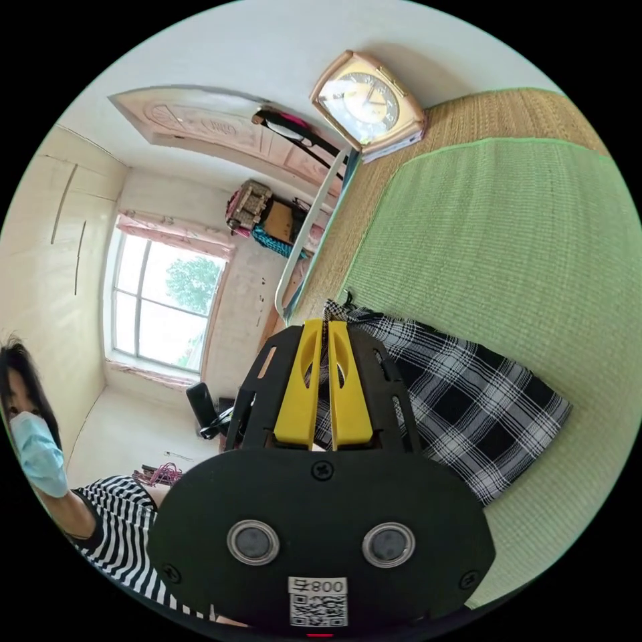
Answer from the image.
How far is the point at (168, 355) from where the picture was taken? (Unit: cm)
278.9 cm
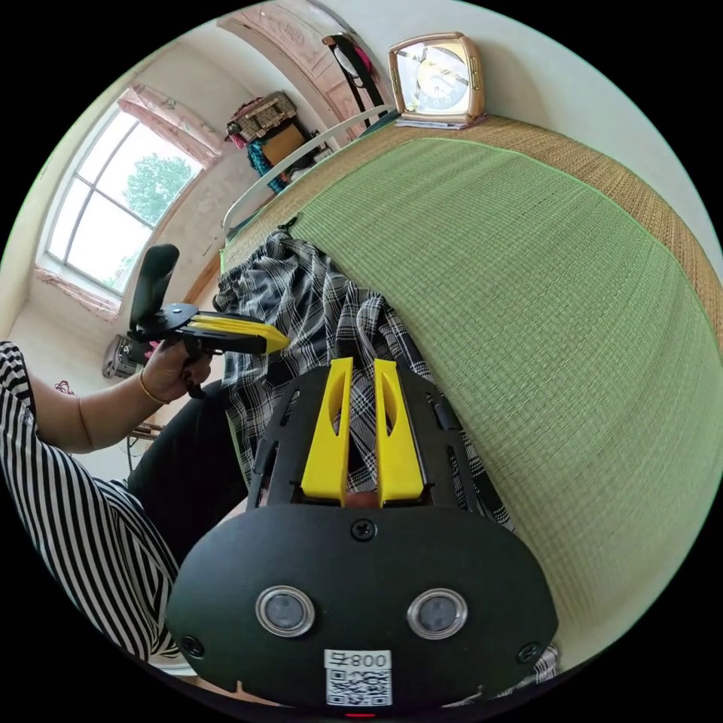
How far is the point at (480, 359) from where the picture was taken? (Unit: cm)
16.6 cm
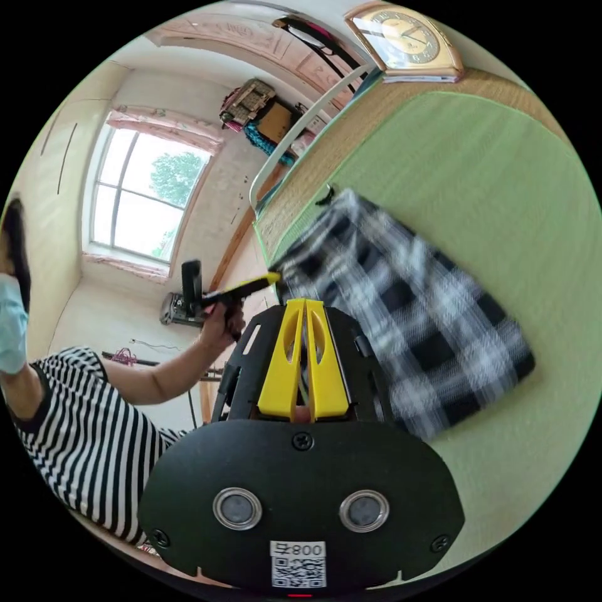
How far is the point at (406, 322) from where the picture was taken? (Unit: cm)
17.2 cm
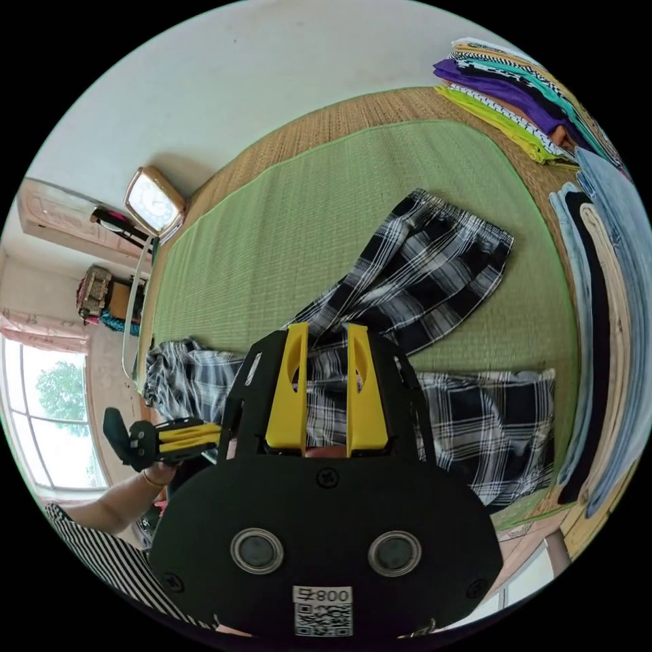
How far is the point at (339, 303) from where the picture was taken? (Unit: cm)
22.6 cm
